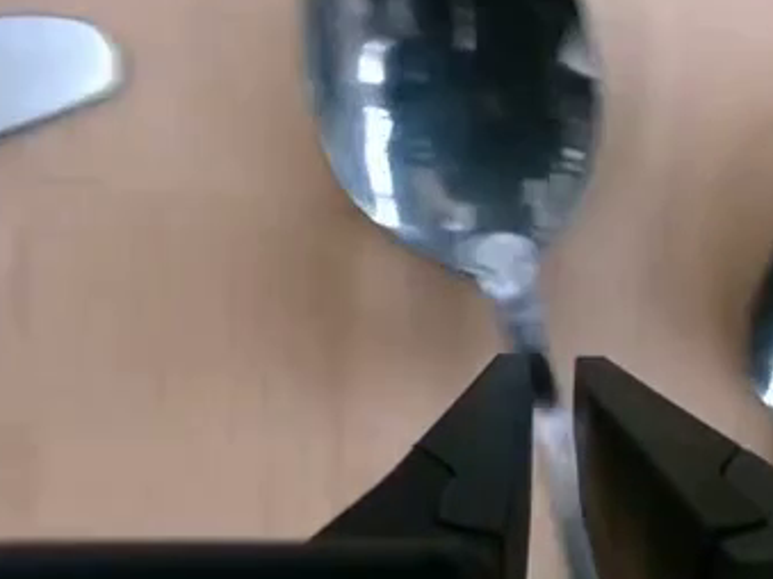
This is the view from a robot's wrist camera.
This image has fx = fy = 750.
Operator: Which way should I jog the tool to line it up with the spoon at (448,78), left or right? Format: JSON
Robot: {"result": "left"}
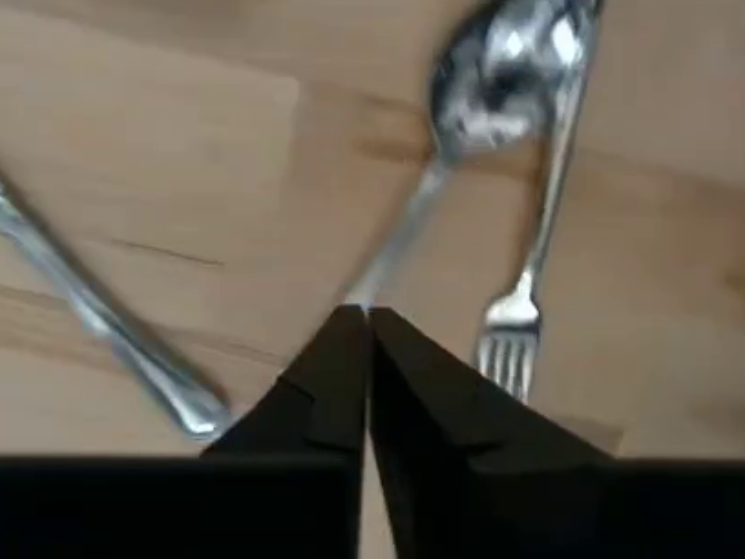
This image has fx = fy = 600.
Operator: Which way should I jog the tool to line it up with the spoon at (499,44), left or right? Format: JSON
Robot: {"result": "right"}
